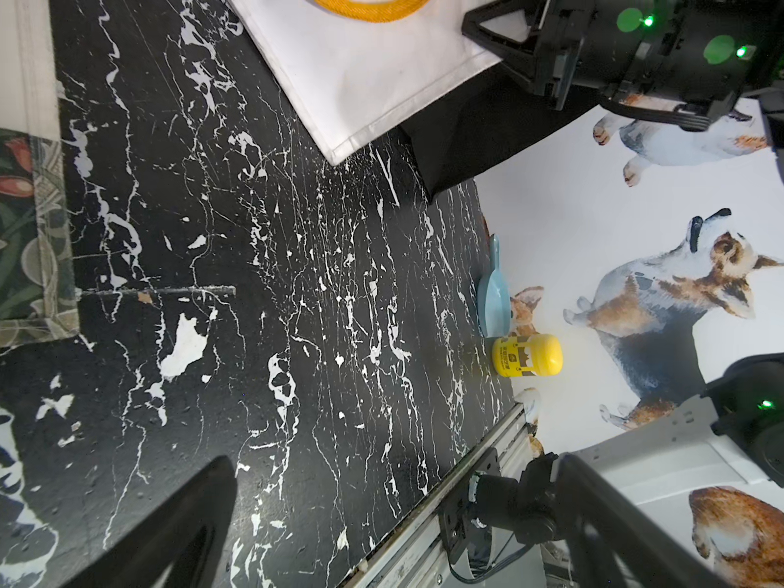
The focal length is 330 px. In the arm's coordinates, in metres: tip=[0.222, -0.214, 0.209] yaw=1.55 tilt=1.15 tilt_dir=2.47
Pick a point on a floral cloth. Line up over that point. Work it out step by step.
Floral cloth: pixel (7, 303)
Going straight down, the gripper lands at: (146, 439)
Gap right in the image ≈ -0.075 m
Gap up in the image ≈ 0.061 m
Image right, in the arm's axes = (cos(yaw), sin(yaw)) = (cos(1.55), sin(1.55)) = (0.021, 1.000)
Image up, in the arm's axes = (-sin(yaw), cos(yaw)) = (-1.000, 0.021)
Move = gap right × image right + gap up × image up = -0.075 × (0.021, 1.000) + 0.061 × (-1.000, 0.021) = (-0.063, -0.074) m
Goal = tip + move = (0.222, -0.214) + (-0.063, -0.074) = (0.159, -0.288) m
Distance to move = √((-0.063)² + (-0.074)²) = 0.097 m
Lined up before the move (within 0.02 m)? 0.097 ≥ 0.02, so no
